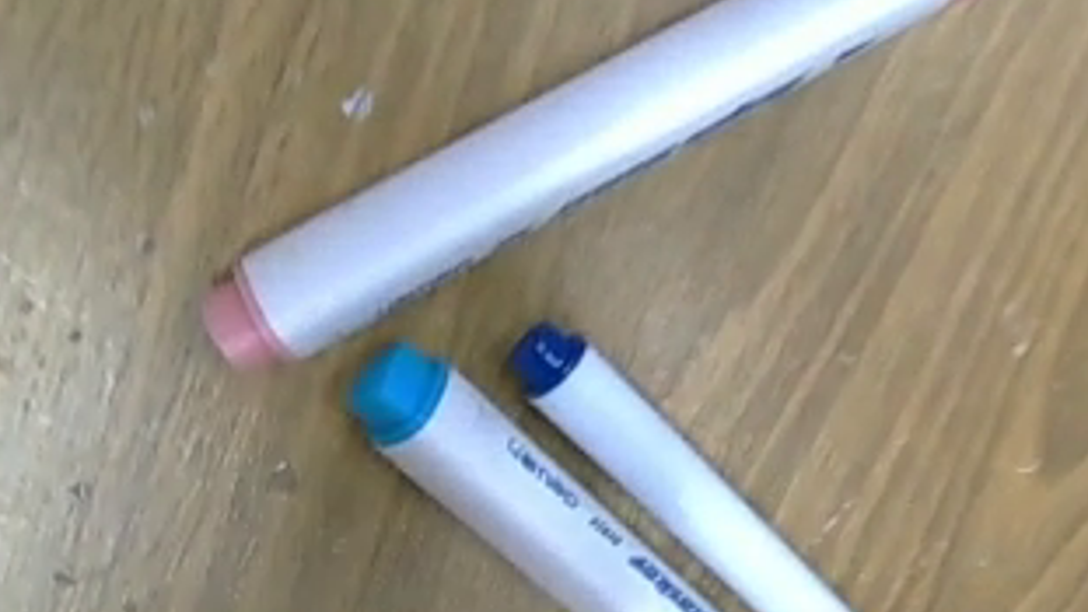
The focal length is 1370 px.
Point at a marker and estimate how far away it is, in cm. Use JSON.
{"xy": [390, 243], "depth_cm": 15.2}
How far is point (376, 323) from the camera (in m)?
0.164
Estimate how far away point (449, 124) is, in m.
0.157
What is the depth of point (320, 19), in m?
0.149
